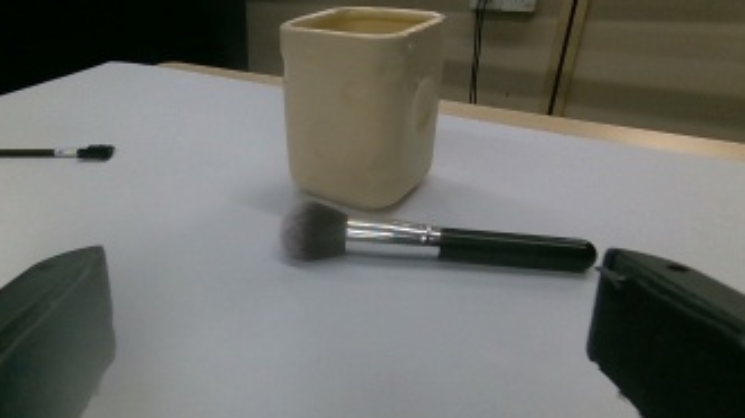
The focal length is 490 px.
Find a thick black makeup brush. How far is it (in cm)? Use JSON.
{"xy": [436, 240], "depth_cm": 25.9}
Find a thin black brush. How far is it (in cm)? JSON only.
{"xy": [21, 152], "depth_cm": 42.0}
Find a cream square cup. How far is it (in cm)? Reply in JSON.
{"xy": [362, 102], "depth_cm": 27.0}
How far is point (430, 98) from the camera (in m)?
0.300
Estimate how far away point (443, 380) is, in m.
0.198
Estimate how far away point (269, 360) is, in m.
0.212
